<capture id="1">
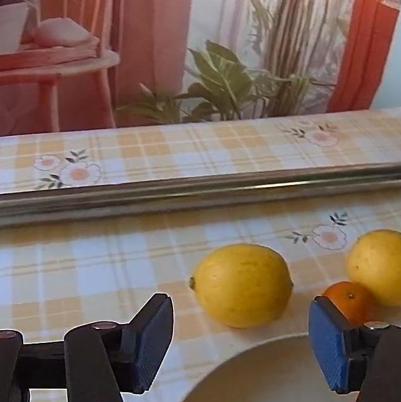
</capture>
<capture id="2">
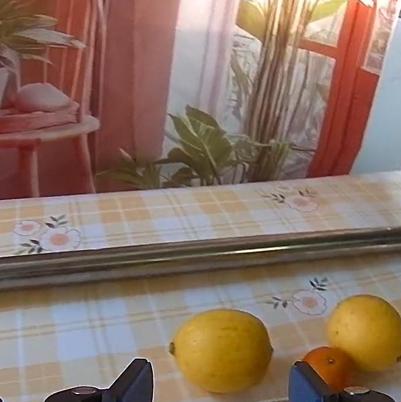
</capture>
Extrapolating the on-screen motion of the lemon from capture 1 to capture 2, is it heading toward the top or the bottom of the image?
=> the bottom
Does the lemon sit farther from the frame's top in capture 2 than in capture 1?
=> yes
